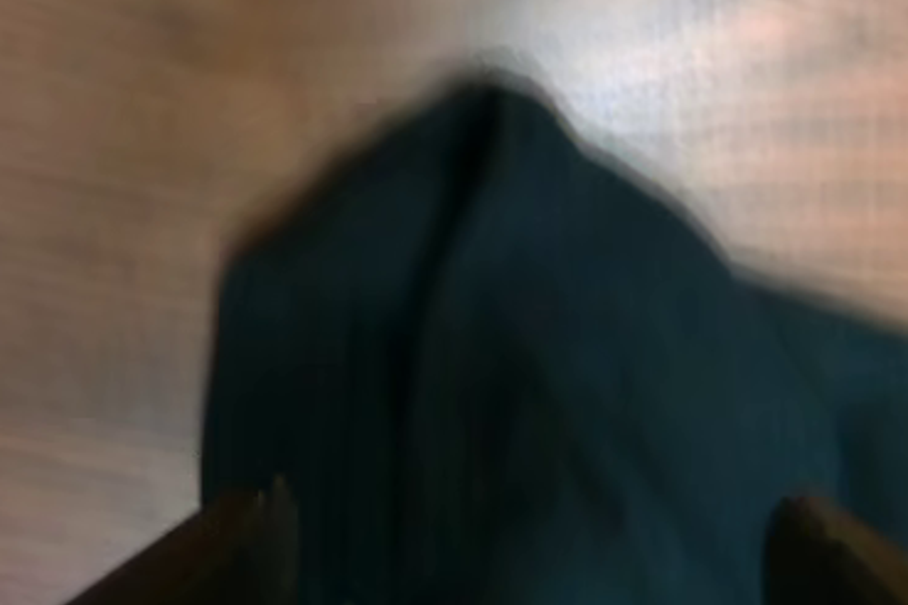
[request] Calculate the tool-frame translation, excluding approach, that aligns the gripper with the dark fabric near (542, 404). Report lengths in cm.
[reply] 0.2 to the right, 3.4 down
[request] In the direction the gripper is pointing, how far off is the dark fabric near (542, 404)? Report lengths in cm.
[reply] 6.5
